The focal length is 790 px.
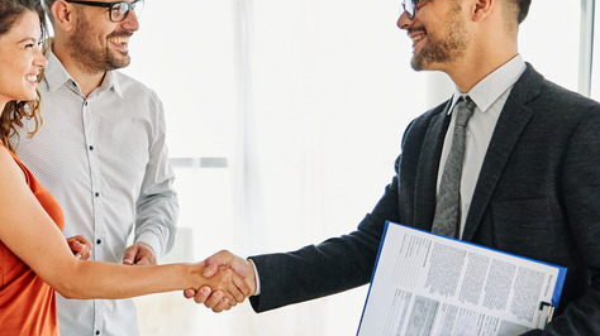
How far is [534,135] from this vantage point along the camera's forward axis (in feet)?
4.84

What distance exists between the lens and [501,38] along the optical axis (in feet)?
5.38

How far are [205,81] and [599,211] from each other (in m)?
4.96

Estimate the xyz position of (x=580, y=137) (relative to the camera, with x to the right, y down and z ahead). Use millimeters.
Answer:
(488, -54, 1417)

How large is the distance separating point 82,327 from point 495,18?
122cm

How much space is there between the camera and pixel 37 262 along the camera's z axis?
1519mm

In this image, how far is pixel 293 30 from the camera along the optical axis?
610 centimetres

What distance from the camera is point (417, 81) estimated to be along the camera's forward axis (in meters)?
6.29

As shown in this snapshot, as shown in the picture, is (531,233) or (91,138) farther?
(91,138)

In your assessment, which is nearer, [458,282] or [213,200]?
[458,282]

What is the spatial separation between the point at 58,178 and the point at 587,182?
1.26m

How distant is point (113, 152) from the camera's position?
2.10 m

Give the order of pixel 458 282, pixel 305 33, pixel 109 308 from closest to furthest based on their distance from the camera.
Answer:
pixel 458 282 → pixel 109 308 → pixel 305 33

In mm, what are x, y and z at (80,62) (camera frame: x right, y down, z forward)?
(-580, -279, 2065)

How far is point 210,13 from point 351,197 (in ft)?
5.96

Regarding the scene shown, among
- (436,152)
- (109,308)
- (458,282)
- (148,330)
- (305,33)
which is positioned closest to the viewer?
(458,282)

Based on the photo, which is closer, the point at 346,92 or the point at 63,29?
the point at 63,29

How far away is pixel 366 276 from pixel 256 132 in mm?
4284

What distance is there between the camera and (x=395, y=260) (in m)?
1.43

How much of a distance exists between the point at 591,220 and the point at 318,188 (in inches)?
190

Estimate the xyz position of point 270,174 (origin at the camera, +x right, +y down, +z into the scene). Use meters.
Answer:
(-0.23, 0.05, 6.21)

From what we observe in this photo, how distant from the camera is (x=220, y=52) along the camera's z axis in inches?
241

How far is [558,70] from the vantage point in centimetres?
639
